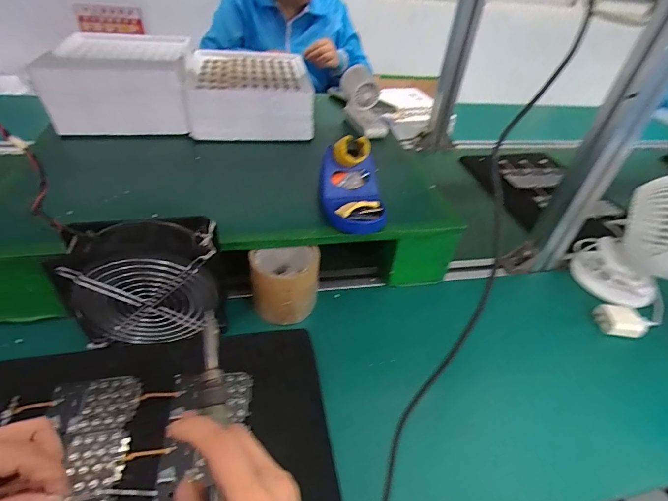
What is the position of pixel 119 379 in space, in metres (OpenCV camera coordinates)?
(-0.230, 0.138, 0.395)

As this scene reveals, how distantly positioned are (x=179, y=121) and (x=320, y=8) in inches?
20.81

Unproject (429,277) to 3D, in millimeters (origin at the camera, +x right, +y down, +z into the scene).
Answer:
(141, 40, 548)

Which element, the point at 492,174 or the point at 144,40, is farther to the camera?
the point at 492,174

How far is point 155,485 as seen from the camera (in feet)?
1.077

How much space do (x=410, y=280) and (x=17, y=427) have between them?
44.8 cm

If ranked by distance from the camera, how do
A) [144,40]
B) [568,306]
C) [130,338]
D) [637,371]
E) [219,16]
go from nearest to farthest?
[130,338] → [637,371] → [568,306] → [144,40] → [219,16]

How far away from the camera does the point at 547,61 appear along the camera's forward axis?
1170 mm

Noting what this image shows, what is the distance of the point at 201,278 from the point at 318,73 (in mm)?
707

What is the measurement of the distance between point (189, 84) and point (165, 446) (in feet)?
1.624

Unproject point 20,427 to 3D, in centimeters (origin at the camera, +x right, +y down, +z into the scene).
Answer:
(-22.2, 12.5, 26.1)

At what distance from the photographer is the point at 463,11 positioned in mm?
676

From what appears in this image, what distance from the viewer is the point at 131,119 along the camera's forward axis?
0.618 m

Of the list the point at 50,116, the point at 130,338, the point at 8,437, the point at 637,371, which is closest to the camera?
the point at 8,437

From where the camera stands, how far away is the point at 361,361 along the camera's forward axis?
21.73 inches

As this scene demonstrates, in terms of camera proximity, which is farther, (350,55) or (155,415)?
(350,55)

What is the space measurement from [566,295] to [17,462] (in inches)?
25.51

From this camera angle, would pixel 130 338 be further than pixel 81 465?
Yes

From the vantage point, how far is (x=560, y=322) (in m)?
0.520

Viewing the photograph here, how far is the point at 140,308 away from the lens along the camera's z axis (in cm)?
40.1

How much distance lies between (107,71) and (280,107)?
254 mm

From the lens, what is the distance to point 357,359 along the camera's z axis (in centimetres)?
55.3

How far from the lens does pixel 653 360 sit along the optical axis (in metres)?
0.499
